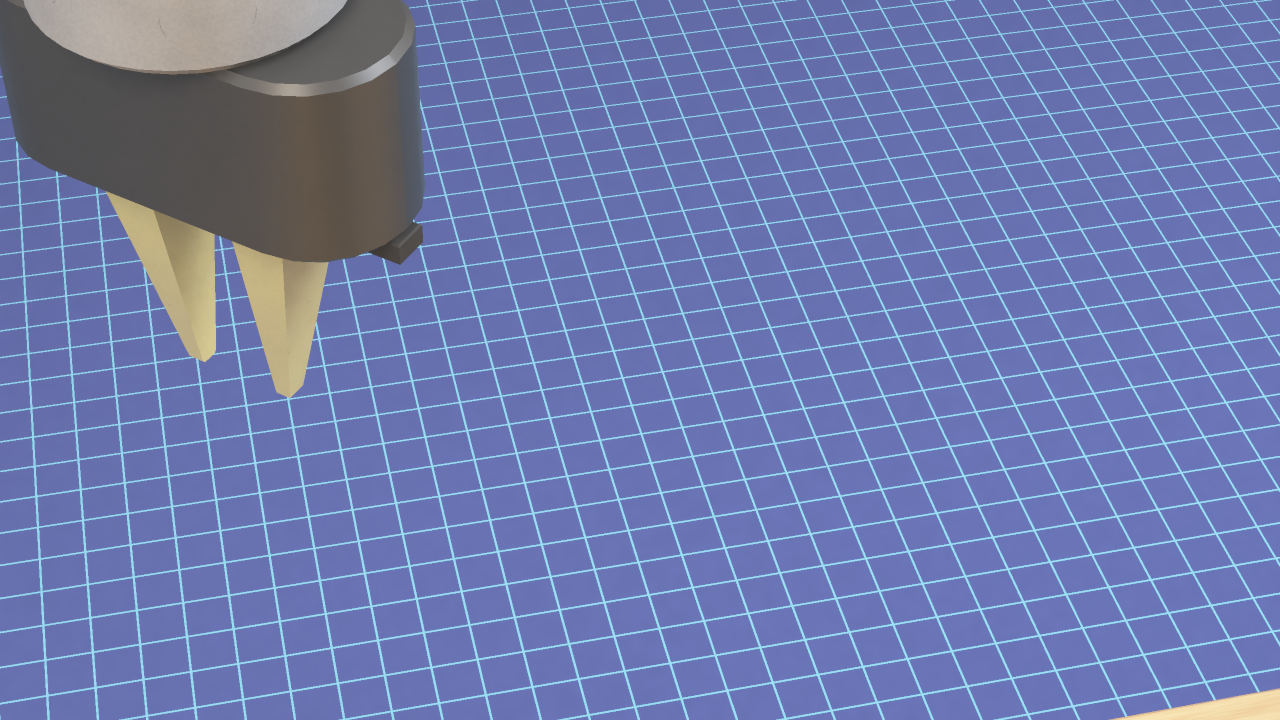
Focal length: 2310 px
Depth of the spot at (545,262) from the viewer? The camera is 1.91 m from the spot at (545,262).
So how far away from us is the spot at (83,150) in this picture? 0.53 m.
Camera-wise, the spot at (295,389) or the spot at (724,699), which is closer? The spot at (295,389).
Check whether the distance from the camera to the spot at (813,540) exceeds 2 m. No.
